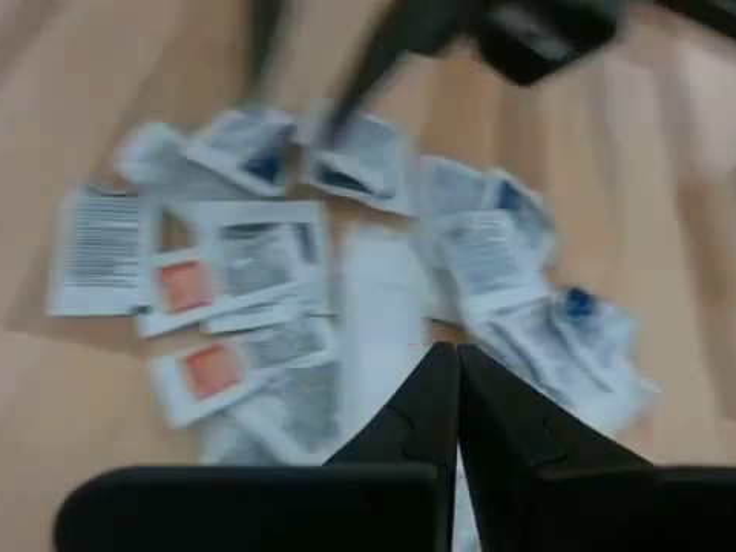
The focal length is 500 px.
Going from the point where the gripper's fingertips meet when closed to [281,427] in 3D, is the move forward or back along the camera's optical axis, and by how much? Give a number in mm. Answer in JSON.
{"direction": "forward", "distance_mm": 63}

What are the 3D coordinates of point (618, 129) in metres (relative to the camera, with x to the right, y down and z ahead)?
(0.166, -0.097, 0.316)

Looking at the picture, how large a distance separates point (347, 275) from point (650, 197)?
0.687ft

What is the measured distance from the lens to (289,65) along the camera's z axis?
0.843 feet

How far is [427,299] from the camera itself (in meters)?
0.215

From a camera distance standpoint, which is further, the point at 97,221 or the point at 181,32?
the point at 181,32

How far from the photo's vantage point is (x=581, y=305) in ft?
0.769

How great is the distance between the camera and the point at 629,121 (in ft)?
1.060

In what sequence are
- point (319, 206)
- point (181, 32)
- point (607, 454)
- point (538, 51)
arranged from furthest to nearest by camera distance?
point (181, 32) > point (319, 206) > point (538, 51) > point (607, 454)

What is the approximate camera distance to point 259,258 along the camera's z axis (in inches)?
7.86

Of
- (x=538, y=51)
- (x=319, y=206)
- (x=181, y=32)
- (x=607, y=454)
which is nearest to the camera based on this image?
(x=607, y=454)

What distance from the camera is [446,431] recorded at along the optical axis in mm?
66

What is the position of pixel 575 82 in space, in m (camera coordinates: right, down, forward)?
(0.141, -0.131, 0.326)

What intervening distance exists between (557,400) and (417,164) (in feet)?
0.425

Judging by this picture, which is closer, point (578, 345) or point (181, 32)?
point (578, 345)

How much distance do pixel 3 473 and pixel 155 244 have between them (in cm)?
8.4

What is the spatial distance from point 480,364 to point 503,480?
0.027m

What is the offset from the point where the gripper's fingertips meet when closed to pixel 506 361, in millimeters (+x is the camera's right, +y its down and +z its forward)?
(38, 16, 93)

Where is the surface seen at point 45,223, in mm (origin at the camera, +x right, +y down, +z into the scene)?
(-116, -19, 188)

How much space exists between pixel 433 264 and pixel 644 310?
12.4 centimetres

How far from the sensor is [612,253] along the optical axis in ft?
0.869

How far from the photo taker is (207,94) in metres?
0.234

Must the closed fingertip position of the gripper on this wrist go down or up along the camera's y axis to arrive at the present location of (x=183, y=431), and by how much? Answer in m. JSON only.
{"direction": "down", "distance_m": 0.033}

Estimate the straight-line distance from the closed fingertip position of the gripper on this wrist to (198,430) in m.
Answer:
0.103

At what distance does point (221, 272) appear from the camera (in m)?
0.194

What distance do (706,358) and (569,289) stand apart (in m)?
0.088
